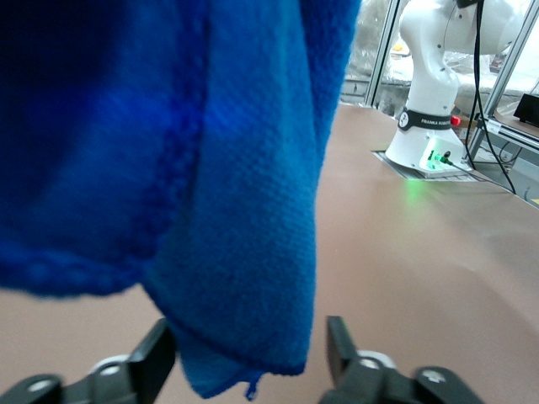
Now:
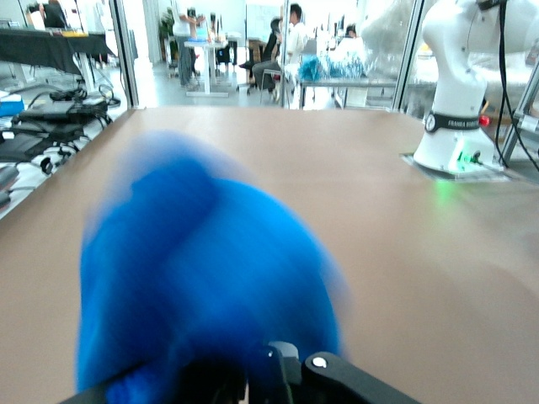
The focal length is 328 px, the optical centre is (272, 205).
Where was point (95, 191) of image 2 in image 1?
hidden
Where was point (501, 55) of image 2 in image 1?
[476, 55]
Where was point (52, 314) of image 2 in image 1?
out of view
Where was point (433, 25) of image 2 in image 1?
[411, 19]
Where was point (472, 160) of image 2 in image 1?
[442, 159]
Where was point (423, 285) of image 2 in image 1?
[393, 287]
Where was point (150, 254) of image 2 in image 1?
moved
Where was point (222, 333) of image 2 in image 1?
moved
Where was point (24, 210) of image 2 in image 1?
out of view
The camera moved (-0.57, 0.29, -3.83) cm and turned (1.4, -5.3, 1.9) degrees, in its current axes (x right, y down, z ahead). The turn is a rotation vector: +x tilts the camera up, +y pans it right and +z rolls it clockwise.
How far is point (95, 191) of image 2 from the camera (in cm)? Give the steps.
In image 1: hidden, so can't triangulate
Depth by eye ≈ 71.1 cm
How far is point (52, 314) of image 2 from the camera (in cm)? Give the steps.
In image 1: out of view, so can't triangulate
Depth by eye ≈ 41.3 cm
